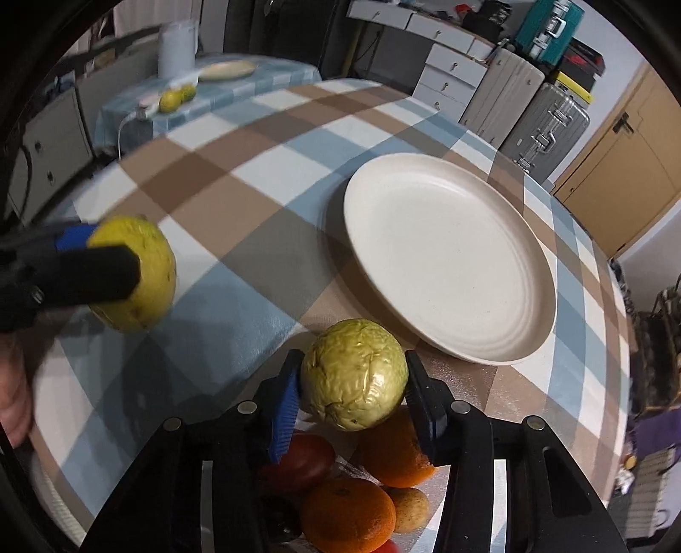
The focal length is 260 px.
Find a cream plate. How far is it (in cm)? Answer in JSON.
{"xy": [441, 244], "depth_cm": 20.3}
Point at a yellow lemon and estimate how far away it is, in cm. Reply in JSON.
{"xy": [169, 106], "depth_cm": 35.6}
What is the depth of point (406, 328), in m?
0.163
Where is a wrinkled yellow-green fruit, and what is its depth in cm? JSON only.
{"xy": [353, 371], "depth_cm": 8.9}
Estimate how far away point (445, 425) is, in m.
0.068
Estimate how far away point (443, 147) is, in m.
0.309
